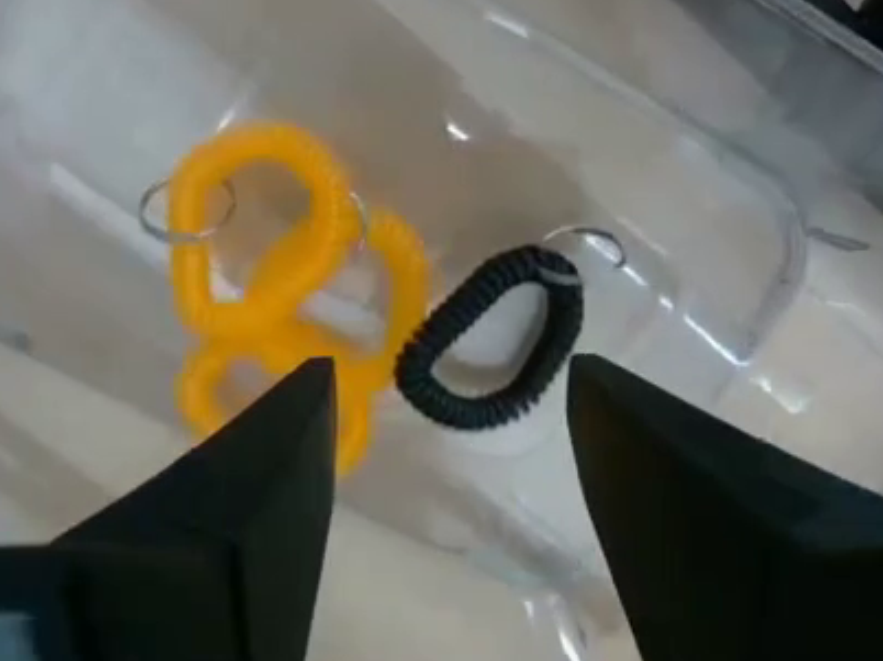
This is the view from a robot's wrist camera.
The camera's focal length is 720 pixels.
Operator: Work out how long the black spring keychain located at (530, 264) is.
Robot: around 61 millimeters
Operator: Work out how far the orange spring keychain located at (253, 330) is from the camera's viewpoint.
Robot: The orange spring keychain located at (253, 330) sits about 205 millimeters away.
